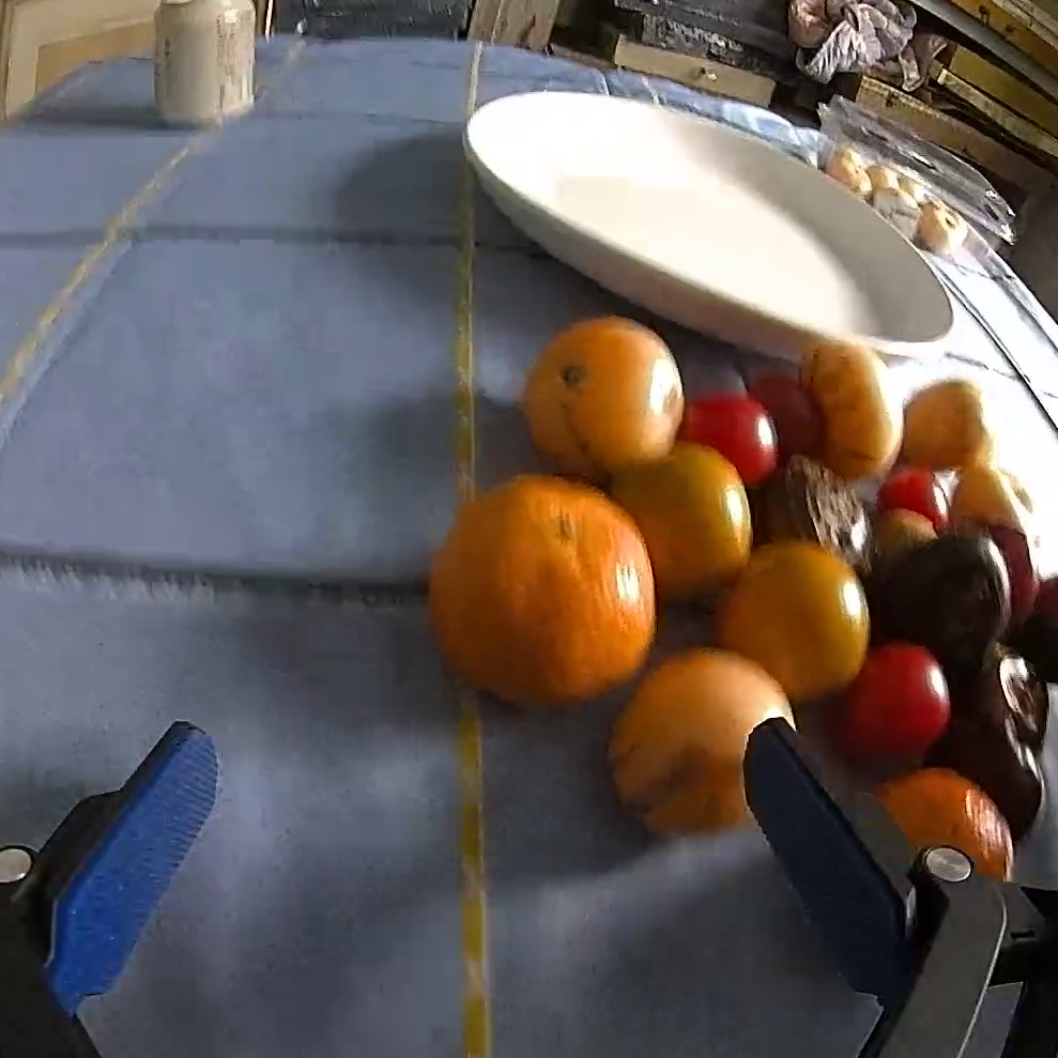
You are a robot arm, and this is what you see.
The larger orange fruit at pixel (541,571) has a width of 4.6 centimeters.
Of the pair the red tomato at pixel (898,698) and the can at pixel (202,26), the one farther out is the can.
Between the white plate at pixel (684,214) and the larger orange fruit at pixel (541,571), the nearer to the camera turns out to be the larger orange fruit.
